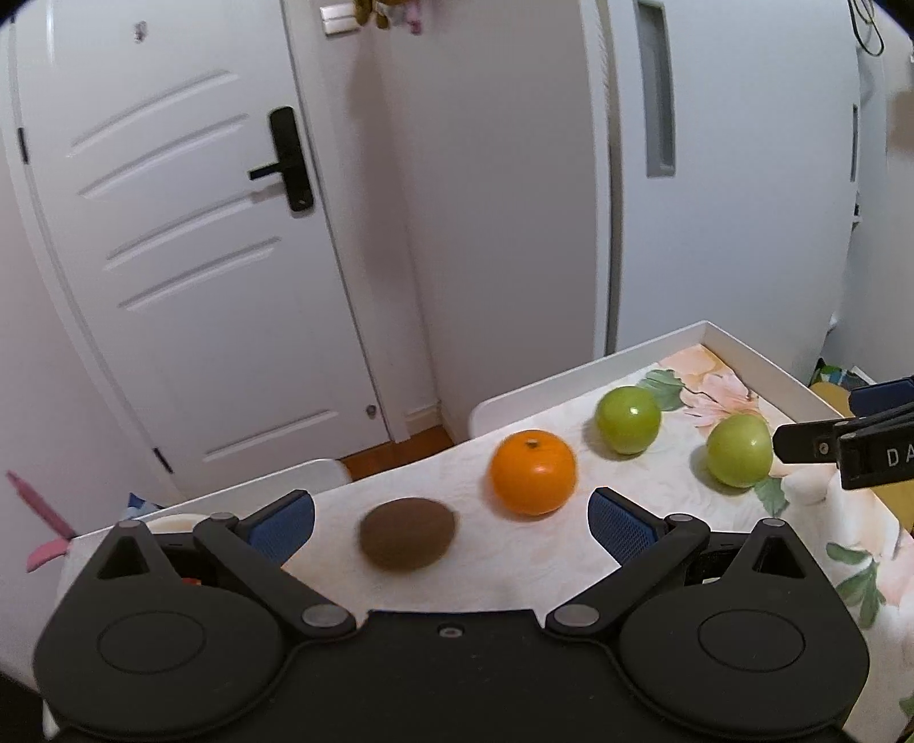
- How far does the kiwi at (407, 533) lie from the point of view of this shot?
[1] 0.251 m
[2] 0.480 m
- [1] 0.251 m
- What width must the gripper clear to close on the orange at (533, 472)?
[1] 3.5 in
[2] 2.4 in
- [2] 2.4 in
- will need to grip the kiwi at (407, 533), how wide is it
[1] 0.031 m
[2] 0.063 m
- [2] 0.063 m
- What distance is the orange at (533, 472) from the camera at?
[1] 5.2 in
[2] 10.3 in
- [2] 10.3 in
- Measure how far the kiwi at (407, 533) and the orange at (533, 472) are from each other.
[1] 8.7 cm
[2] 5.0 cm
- [1] 8.7 cm
